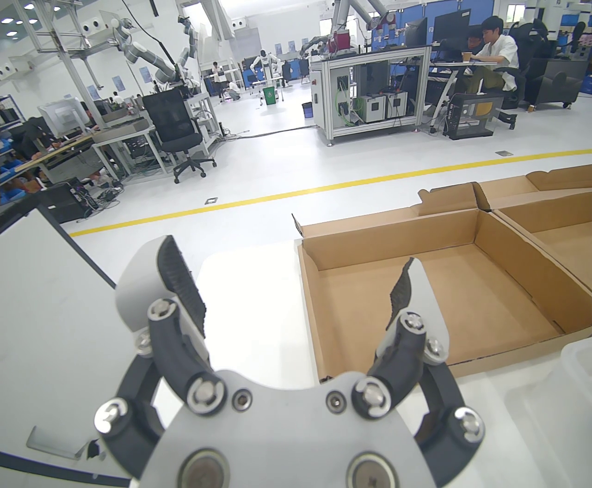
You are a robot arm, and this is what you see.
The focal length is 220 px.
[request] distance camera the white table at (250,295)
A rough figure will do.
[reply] 40 centimetres, roughly.
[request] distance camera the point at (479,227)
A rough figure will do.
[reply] 37 centimetres, roughly.
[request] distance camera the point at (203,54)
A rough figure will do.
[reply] 430 centimetres, roughly.
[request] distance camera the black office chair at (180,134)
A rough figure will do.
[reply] 283 centimetres, roughly.
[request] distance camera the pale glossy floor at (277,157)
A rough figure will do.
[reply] 290 centimetres, roughly.
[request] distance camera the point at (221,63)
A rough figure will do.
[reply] 512 centimetres, roughly.
